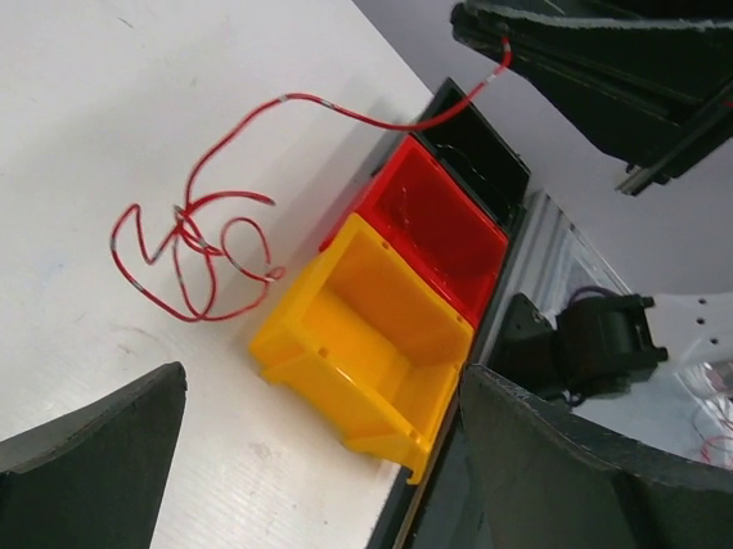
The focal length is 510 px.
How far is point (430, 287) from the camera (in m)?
0.41
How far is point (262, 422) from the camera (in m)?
0.37
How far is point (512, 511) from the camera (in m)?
0.11
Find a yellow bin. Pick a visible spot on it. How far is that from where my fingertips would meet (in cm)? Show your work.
Where the fingertips would meet: at (320, 374), depth: about 14.9 cm
Yellow bin: at (361, 337), depth: about 44.5 cm
Ahead = object depth - fingertip depth = 44.5 - 14.9 = 29.6 cm
Right of the fingertips: about 3.3 cm
Down from the fingertips: about 0.1 cm
Total distance = sqrt(ahead^2 + right^2 + down^2) = sqrt(29.6^2 + 3.3^2 + 0.1^2) = 29.8 cm
